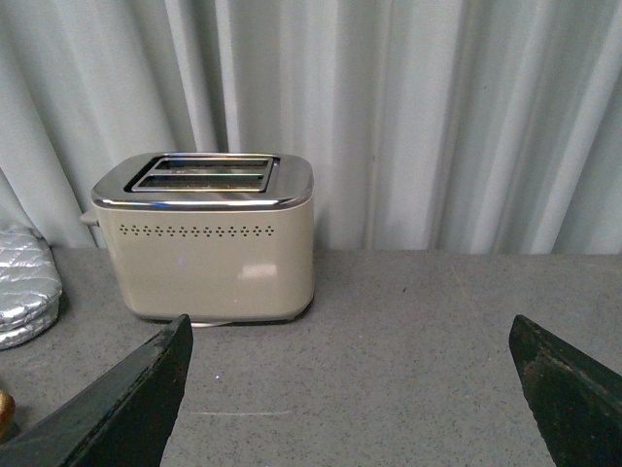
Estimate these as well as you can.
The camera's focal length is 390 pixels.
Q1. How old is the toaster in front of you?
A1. I can't tell the toaster's age from a photo.

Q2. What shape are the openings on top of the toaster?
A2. Long, narrow rectangles

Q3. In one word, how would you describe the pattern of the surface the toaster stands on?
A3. Speckled

Q4. How far from the camera would you say the toaster at [209, 244] is, in centimetres?
A4. 42.4 centimeters

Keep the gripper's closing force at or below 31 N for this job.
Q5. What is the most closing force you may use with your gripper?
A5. The most closing force I may use is 31 N.

